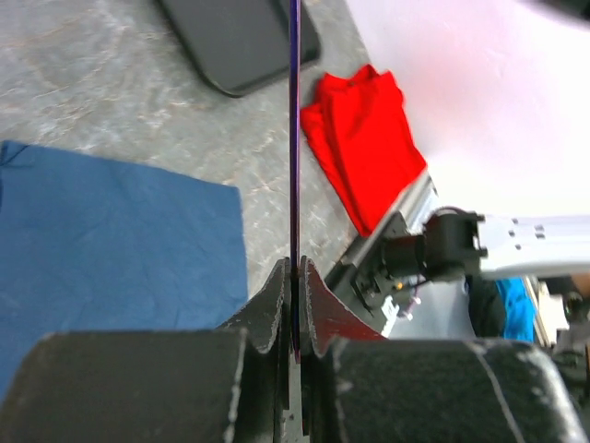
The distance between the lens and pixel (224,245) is 34.7 cm.
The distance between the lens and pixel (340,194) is 50.9 cm.
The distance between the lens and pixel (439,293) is 70.8 cm.
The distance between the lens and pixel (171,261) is 30.3 cm.
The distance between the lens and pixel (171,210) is 31.1 cm.
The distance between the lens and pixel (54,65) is 26.6 cm.
